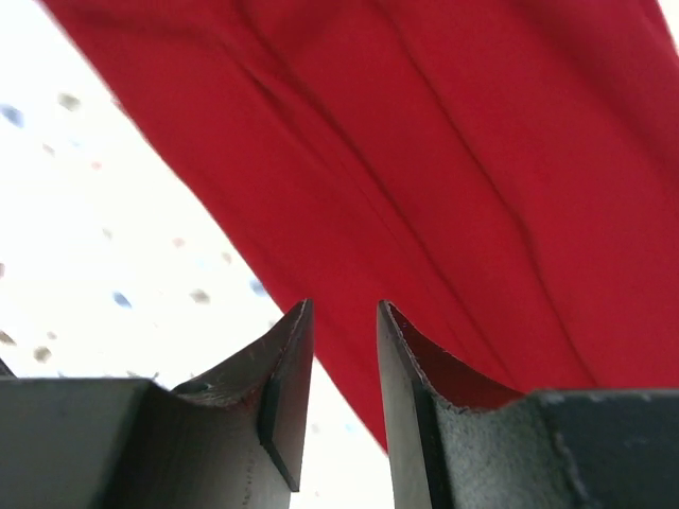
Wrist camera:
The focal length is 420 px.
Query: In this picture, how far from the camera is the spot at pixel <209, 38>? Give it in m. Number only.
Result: 0.23
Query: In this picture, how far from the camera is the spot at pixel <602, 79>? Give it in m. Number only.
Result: 0.21
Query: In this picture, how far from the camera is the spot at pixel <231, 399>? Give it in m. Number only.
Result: 0.06
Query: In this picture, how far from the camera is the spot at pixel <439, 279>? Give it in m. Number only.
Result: 0.26
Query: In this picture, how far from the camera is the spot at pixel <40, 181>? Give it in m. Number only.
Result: 0.27
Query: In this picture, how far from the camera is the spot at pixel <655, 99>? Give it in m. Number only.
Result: 0.21
